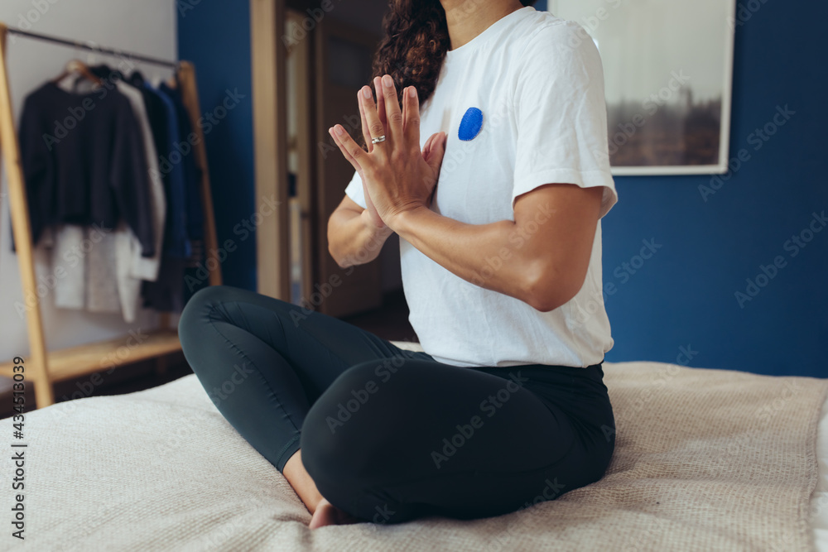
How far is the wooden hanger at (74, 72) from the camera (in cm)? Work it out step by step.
Opposite edges: (52, 80), (101, 80)
True span ≈ 21.5 cm
Apparent span = 101 - 52 = 49 px
Focal length ≈ 580 px
Distance = focal length × true span / apparent span = 580 × 21.5 / 49 = 254.5 cm
